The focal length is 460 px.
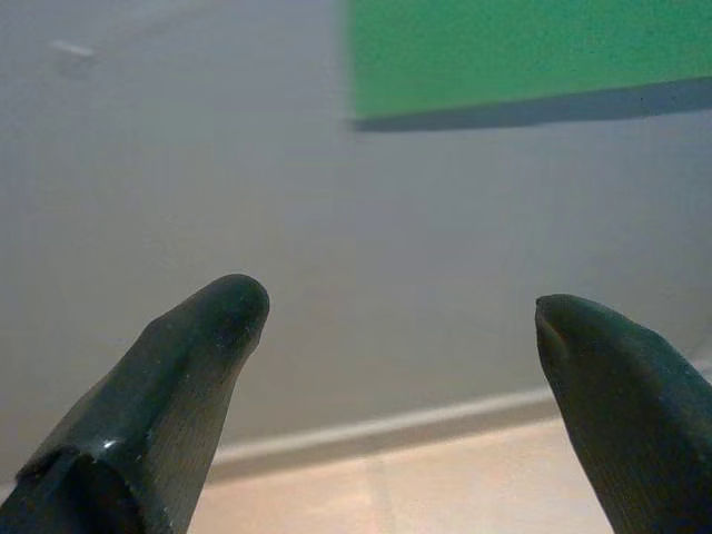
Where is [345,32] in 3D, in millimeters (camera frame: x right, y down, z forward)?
(-10, -162, 315)

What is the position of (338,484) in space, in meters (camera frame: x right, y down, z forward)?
(-0.038, 0.388, 0.798)

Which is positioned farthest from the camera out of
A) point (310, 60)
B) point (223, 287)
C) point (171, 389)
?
point (310, 60)

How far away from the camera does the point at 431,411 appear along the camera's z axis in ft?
2.726

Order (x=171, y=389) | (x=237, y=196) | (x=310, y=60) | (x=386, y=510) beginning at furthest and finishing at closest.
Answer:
(x=386, y=510)
(x=237, y=196)
(x=310, y=60)
(x=171, y=389)

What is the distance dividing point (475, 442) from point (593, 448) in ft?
2.701

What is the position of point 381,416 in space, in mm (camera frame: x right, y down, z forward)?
(37, 274, 818)

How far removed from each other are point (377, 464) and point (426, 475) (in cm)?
8.8

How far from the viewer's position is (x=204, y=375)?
7.2 cm

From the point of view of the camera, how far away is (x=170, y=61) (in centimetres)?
31.3

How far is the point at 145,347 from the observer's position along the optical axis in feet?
0.226

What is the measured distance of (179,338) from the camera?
0.232 feet

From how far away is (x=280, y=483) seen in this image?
0.801 metres

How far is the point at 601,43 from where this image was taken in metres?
0.353

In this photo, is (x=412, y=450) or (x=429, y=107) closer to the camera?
(x=429, y=107)

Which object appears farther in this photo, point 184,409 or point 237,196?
point 237,196

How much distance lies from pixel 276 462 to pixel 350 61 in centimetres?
71.7

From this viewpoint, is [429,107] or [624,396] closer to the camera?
[624,396]

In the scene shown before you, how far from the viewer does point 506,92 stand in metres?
0.369

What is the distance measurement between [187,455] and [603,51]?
41.5cm

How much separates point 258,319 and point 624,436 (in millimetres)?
71

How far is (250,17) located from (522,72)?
0.689 ft

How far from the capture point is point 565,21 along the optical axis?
0.335 m
